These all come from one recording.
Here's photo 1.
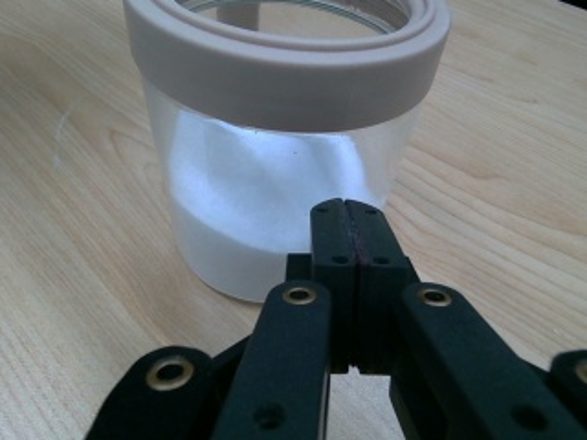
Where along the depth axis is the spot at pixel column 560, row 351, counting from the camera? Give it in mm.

Around 139 mm.

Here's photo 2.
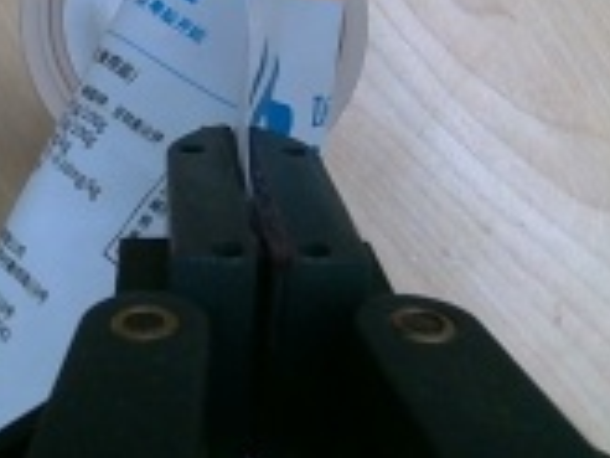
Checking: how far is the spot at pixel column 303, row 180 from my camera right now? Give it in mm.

Around 98 mm.

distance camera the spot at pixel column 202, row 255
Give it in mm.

Around 81 mm.

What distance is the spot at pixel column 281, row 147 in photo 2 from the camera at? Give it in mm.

Around 113 mm.

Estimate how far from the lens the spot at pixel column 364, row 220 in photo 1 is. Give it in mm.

Around 98 mm.

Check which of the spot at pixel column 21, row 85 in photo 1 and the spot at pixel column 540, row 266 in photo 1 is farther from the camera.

The spot at pixel column 21, row 85 in photo 1.

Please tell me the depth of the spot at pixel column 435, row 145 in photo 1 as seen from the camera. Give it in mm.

Around 214 mm.

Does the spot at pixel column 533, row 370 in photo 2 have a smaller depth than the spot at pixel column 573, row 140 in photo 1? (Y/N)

N.

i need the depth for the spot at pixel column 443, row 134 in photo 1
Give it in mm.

Around 222 mm.

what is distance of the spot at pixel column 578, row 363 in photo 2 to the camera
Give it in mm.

Around 309 mm.

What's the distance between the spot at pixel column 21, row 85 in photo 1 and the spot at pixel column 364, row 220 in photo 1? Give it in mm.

Around 214 mm.

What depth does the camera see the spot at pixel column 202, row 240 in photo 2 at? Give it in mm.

Around 84 mm.

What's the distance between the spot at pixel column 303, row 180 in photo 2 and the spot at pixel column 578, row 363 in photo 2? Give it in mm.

Around 237 mm.

